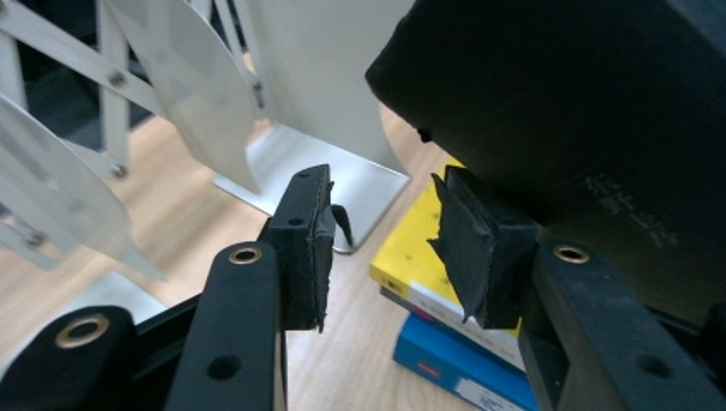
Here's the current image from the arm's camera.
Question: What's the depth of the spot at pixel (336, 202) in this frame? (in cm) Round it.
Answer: 27 cm

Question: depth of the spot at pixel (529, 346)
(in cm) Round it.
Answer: 8 cm

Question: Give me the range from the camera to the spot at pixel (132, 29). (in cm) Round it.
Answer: 20 cm

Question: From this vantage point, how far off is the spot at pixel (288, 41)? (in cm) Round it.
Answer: 26 cm

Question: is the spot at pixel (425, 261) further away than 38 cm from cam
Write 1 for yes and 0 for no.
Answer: 0

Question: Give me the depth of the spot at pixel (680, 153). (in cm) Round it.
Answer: 7 cm

